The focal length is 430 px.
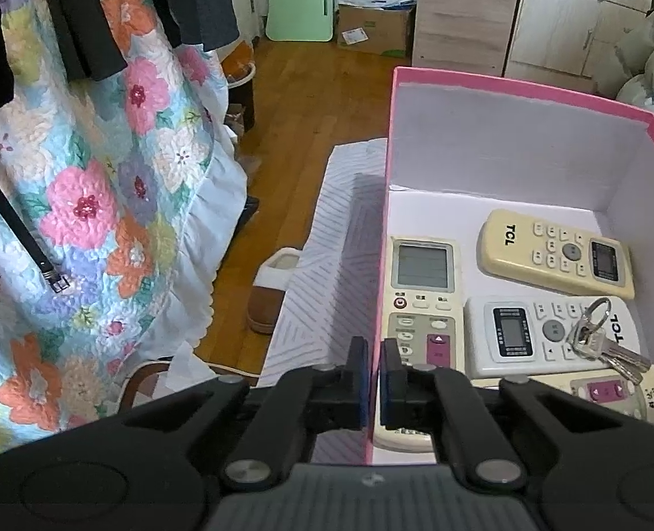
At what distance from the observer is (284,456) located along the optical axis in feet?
0.211

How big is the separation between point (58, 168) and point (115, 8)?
0.368m

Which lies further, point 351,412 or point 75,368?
point 75,368

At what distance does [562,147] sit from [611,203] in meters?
0.081

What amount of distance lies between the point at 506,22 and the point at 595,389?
190.7cm

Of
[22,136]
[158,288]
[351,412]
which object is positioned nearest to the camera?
[351,412]

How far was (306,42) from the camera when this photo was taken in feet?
6.995

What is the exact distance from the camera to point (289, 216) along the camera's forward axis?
1.340m

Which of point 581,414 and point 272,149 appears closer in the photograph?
point 581,414

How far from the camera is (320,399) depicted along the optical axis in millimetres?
92

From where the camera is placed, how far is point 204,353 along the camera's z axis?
1.077 metres

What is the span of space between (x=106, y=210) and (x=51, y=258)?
0.429 ft

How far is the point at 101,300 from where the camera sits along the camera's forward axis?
0.740m

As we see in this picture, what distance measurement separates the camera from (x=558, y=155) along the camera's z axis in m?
0.282

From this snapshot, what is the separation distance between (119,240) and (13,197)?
0.781 feet

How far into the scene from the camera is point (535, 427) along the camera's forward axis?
0.067 meters

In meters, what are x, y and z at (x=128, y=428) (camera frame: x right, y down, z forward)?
(-0.038, 0.031, 0.071)

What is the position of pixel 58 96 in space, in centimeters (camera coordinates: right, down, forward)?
(-40.2, -23.9, 49.9)

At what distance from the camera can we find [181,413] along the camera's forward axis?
3.20 inches

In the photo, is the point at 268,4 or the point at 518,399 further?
the point at 268,4

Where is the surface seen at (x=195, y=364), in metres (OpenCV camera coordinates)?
(-0.331, 0.249, 1.016)

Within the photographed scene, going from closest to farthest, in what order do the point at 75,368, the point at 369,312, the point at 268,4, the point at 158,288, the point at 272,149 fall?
1. the point at 369,312
2. the point at 75,368
3. the point at 158,288
4. the point at 272,149
5. the point at 268,4
